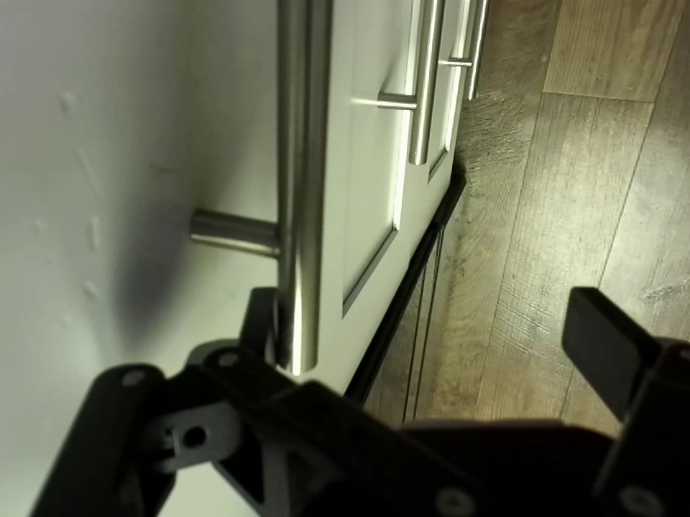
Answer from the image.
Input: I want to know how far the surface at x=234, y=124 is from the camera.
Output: roughly 162 millimetres
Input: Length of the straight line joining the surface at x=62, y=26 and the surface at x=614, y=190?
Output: roughly 875 millimetres
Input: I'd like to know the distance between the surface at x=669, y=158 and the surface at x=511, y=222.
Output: roughly 240 millimetres
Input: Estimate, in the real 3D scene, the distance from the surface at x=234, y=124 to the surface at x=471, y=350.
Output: roughly 922 millimetres
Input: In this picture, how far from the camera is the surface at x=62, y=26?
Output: roughly 96 millimetres
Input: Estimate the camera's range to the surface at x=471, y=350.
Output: roughly 1014 millimetres
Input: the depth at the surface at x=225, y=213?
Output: roughly 153 millimetres
